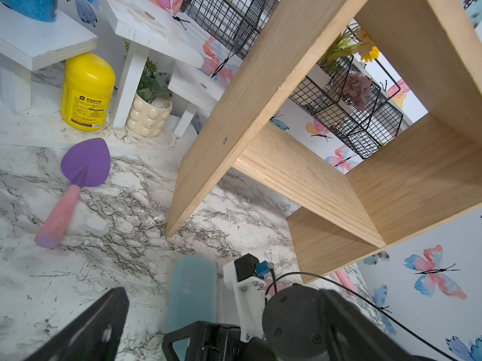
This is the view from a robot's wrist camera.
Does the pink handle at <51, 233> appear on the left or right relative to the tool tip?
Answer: Left.
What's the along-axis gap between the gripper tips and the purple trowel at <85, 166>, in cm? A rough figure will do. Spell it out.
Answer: Twenty-seven centimetres.
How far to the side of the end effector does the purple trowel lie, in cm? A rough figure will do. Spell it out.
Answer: Left: twenty-four centimetres.
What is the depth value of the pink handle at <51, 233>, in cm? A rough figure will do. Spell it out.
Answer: Twenty-six centimetres.
